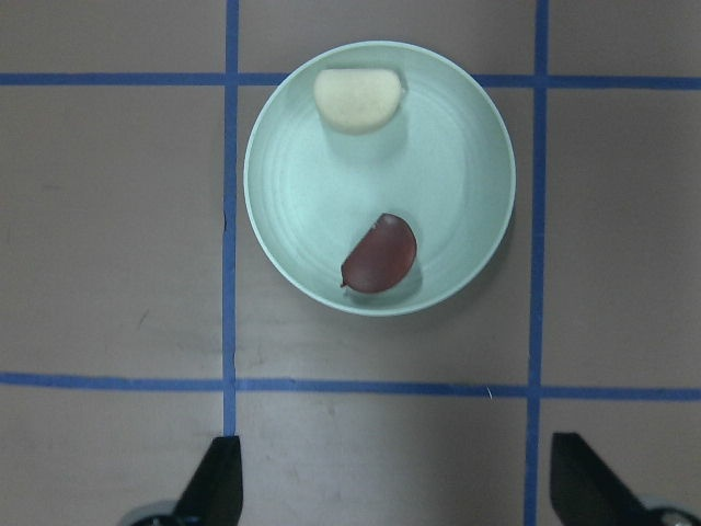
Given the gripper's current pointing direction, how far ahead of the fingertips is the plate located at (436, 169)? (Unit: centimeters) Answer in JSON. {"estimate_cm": 24.5}
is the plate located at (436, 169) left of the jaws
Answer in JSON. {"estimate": false}
